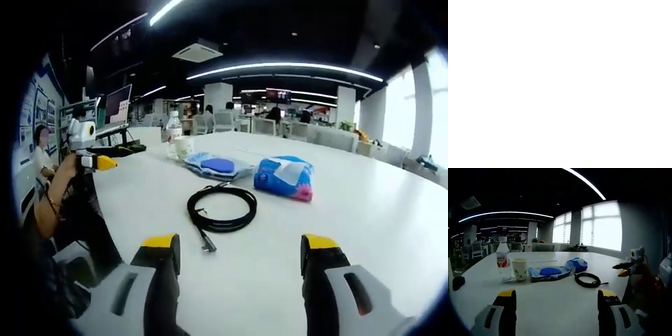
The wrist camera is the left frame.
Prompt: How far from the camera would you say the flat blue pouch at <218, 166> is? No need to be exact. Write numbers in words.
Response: forty-two centimetres

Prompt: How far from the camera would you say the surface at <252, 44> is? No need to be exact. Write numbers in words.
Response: two hundred forty centimetres

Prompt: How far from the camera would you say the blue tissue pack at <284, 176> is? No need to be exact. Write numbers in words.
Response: thirty-one centimetres

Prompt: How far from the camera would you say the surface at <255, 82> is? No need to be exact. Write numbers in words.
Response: four hundred sixty-nine centimetres

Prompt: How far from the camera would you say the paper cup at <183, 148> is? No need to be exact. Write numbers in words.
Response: forty-seven centimetres

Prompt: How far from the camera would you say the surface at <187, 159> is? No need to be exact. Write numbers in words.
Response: forty-six centimetres

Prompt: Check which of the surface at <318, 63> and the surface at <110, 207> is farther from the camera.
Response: the surface at <318, 63>

